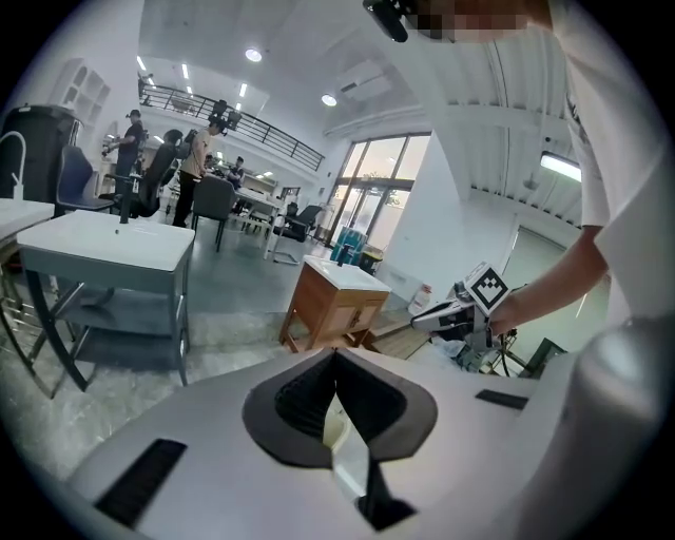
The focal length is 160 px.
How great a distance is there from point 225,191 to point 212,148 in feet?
15.74

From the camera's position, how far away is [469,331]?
0.763 ft

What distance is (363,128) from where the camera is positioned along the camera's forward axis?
4.41 m

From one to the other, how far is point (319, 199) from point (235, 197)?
16.525 ft

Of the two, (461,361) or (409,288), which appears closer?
(461,361)

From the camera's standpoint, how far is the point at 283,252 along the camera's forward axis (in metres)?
2.69

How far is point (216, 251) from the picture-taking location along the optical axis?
160.0 centimetres

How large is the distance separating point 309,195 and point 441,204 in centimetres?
488.8

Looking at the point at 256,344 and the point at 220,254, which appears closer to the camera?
the point at 256,344

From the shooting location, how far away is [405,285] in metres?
3.18

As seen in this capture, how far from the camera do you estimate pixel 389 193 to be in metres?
4.18

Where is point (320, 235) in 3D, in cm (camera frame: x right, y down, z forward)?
(-51.9, -130.1, 561.9)

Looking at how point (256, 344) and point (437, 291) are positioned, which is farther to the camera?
point (437, 291)

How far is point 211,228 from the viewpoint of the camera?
2283 millimetres

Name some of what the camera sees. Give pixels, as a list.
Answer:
- bin (338, 425)

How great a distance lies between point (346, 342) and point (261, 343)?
740 mm

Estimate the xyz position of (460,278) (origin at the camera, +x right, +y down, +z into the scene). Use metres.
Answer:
(2.307, 0.130, 2.484)

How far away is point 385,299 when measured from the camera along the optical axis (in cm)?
121.0
